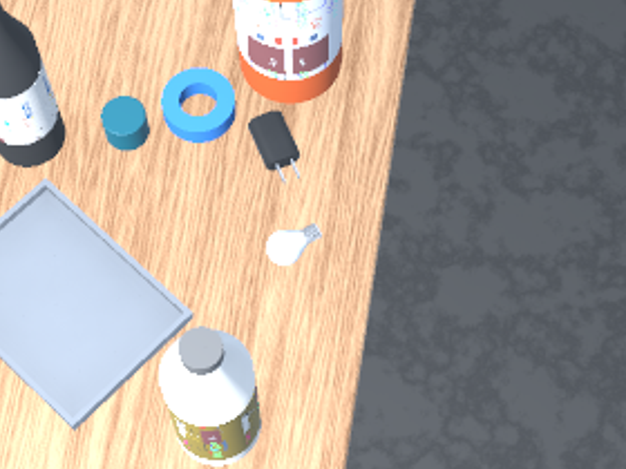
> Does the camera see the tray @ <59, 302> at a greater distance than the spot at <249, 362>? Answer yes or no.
Yes
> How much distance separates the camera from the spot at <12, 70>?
1.096 m
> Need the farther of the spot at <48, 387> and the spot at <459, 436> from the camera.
The spot at <459, 436>
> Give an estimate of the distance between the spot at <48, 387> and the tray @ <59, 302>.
0.071 m
